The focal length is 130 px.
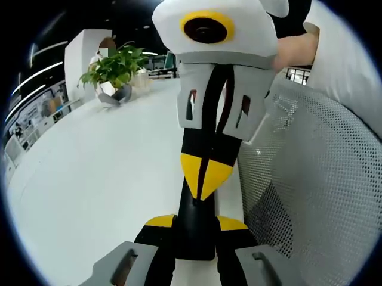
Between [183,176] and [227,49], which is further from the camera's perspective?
[183,176]

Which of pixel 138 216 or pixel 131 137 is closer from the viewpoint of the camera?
pixel 138 216

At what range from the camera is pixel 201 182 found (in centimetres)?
12.3

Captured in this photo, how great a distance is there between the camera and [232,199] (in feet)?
0.475

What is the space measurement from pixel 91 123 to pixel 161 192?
0.420 m

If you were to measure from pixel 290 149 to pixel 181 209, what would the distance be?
0.516 feet

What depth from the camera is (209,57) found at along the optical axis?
0.073 m

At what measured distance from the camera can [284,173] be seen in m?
0.132

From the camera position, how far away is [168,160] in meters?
0.199

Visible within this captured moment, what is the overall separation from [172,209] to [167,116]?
269 mm

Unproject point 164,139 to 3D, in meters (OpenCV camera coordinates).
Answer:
(-0.066, -0.026, 0.246)

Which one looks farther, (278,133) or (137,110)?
(137,110)

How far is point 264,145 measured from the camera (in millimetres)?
183

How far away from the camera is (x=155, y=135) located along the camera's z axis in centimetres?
25.7

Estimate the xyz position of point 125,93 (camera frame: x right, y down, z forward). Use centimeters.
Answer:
(-34.0, -27.9, 47.6)

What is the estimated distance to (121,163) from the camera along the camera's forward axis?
0.189m

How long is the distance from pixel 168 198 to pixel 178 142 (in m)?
0.121
